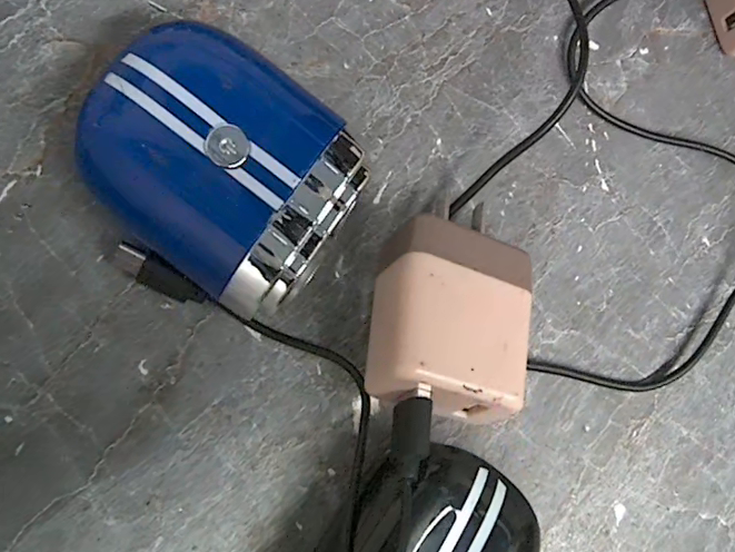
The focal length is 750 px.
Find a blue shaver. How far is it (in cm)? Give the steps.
Position in the image: (220, 161)
Opposite edges: (100, 84), (317, 250)
Apparent size = √((317 - 100)² + (250 - 84)²) = 273 px
Physical size ≈ 6.4 cm
Distance = focal length · physical size / apparent size = 750 · 6.4 / 273 = 17.6 cm
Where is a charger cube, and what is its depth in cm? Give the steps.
Position in the image: (450, 292)
Opposite edges: (373, 310), (529, 327)
Apparent size = √((529 - 373)² + (327 - 310)²) = 157 px
Physical size ≈ 4.2 cm
Distance = focal length · physical size / apparent size = 750 · 4.2 / 157 = 20.1 cm
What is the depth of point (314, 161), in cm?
19.3
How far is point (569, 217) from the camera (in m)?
0.252
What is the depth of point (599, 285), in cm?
25.2
